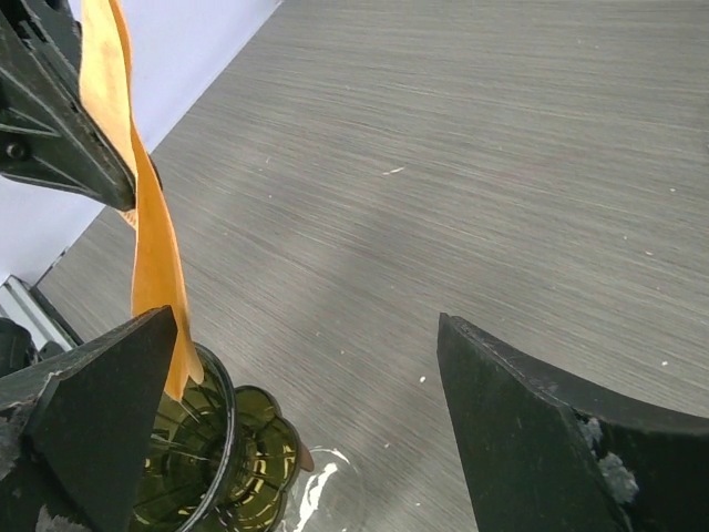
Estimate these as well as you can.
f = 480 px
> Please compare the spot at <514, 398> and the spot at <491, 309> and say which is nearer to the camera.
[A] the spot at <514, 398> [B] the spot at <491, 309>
[A] the spot at <514, 398>
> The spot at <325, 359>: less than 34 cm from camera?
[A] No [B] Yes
[A] No
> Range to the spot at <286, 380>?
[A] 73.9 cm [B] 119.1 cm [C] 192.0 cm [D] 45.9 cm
[D] 45.9 cm
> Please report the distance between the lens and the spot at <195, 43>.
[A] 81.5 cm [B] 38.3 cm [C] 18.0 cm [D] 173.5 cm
[A] 81.5 cm
